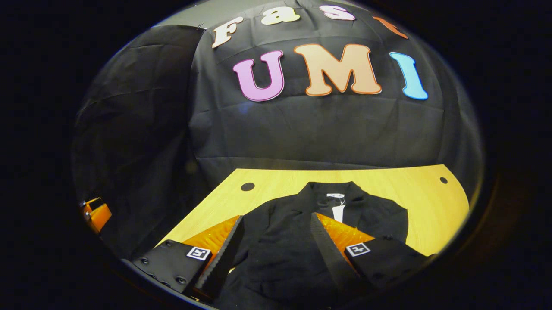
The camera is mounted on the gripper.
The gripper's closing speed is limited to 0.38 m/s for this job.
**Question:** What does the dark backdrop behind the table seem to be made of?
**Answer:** It seems to be made of fabric, as it shows creases and folds.

**Question:** Distance from the table at x=387, y=181 to the black garment at x=302, y=224 (mm)? Number only.
**Answer:** 386

**Question:** Please report the distance between the lens and the black garment at x=302, y=224. (in mm) Number only.
**Answer:** 333

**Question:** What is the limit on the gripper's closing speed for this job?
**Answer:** 0.38 m/s

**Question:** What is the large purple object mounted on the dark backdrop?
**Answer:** It is a decorative letter U.

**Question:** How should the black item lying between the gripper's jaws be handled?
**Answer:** It should be grasped gently by its edges and moved slowly so that it does not wrinkle or snag.

**Question:** whether the table at x=387, y=181 is farther from the viewer than the surface at x=347, y=165
**Answer:** No.

